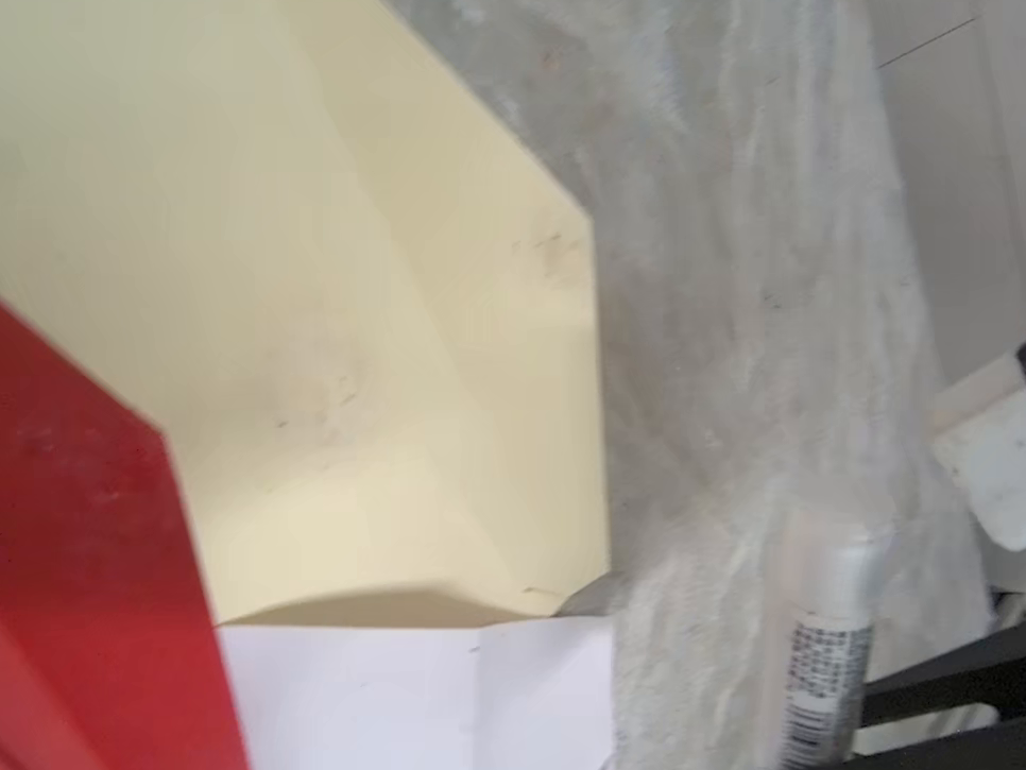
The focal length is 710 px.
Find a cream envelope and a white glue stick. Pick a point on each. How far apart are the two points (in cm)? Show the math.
Cream envelope: at (211, 167), depth ≈ 19.6 cm
White glue stick: at (827, 561), depth ≈ 17.2 cm
Difference in the image plane ≈ 18.7 cm
Depth difference = 19.6 - 17.2 = 2.4 cm
Straight-line distance = √(difference in the image plane² + depth difference²) = √(18.7² + 2.4²) = 18.9 cm
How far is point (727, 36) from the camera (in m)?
0.377
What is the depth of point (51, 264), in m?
0.170
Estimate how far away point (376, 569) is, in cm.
21.8
